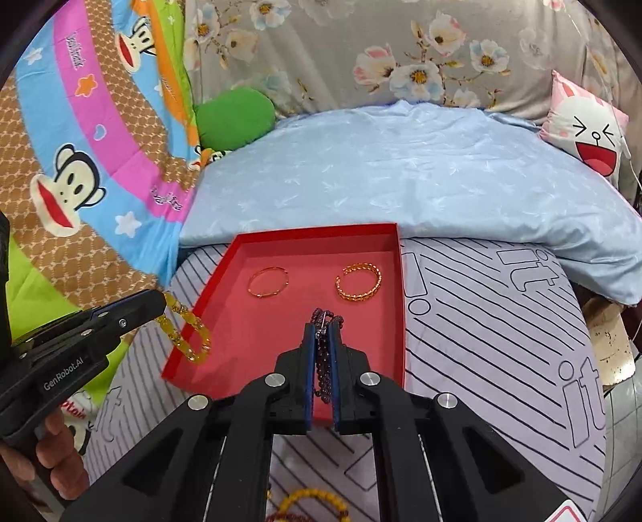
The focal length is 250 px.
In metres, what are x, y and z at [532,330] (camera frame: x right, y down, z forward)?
(0.241, 0.068, 0.202)

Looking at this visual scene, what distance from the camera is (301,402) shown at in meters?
0.07

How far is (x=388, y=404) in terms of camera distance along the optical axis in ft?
0.21

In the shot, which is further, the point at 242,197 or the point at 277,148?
the point at 277,148

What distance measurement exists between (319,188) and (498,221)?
0.32 meters

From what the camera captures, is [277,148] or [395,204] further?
[277,148]

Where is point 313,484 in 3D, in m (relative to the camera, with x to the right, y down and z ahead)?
(-0.008, 0.187, 0.158)

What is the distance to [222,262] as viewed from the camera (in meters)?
0.33

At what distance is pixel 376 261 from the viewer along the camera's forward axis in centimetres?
33.2

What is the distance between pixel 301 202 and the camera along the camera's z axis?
16.72 inches

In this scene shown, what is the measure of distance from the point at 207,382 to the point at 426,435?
0.26 metres

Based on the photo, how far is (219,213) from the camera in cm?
45.7

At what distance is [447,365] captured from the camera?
0.21 m

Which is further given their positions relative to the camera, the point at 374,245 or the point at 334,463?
the point at 374,245

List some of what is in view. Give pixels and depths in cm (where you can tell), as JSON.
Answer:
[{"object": "twisted gold bangle", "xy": [358, 281]}, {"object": "red tray", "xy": [385, 321], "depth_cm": 26.5}, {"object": "thin gold bangle", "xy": [268, 281]}, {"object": "amber bead bracelet", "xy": [313, 502]}, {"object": "yellow bead bracelet", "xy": [189, 333]}, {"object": "dark purple bead bracelet", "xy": [323, 361]}]

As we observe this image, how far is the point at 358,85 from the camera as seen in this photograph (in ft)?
2.62

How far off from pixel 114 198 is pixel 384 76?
994 millimetres

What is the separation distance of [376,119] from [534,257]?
713mm
